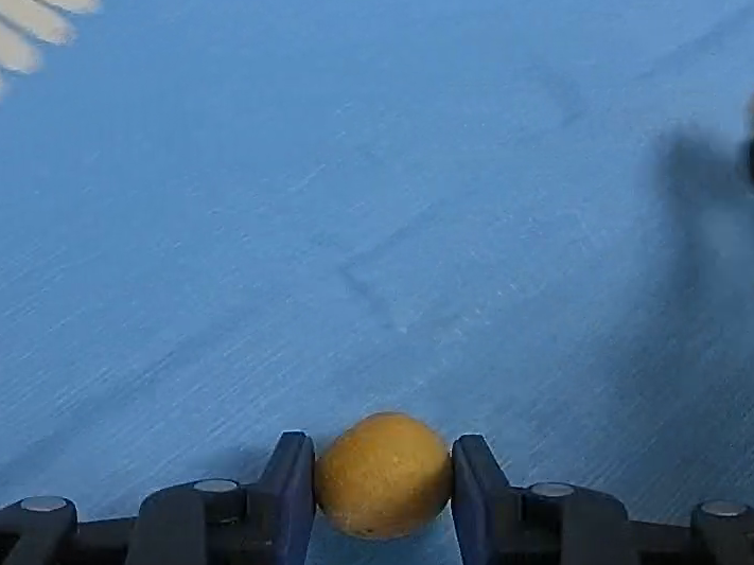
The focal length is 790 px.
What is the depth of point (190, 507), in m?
0.096
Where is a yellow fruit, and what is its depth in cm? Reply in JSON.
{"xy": [384, 479], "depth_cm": 13.4}
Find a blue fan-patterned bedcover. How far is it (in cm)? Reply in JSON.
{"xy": [313, 77], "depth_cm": 22.9}
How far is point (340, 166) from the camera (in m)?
0.214
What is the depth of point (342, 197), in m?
0.209
